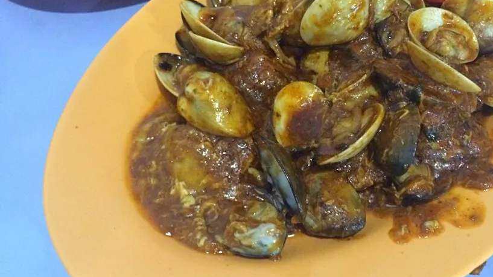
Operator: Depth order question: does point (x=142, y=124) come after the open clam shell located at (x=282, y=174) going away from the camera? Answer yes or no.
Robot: yes
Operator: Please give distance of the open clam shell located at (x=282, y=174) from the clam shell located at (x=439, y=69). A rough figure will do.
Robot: 11 cm
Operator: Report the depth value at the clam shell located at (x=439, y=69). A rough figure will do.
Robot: 32 cm
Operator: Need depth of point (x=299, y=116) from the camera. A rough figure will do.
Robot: 32 cm
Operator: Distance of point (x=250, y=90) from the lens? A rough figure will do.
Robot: 34 cm
